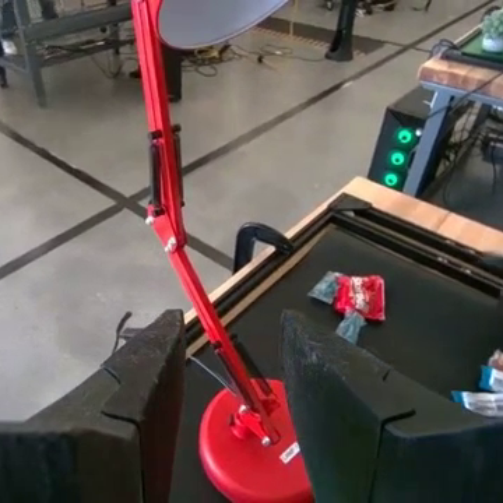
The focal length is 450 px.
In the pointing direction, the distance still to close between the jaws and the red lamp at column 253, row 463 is 0.27 meters.
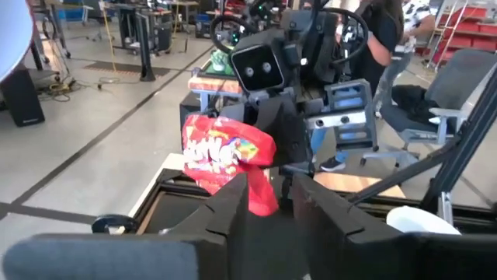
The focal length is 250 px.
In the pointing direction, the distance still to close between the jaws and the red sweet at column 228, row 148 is 0.05 meters.
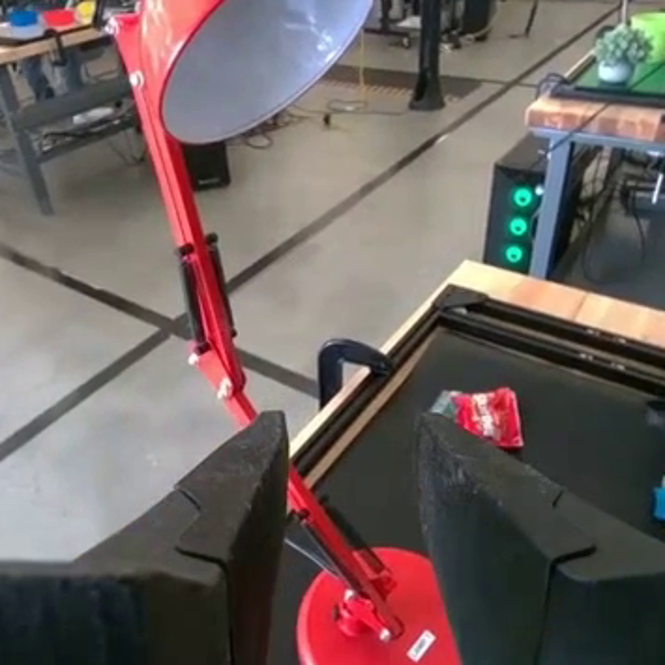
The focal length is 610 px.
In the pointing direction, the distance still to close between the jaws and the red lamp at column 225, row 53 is 0.21 meters.
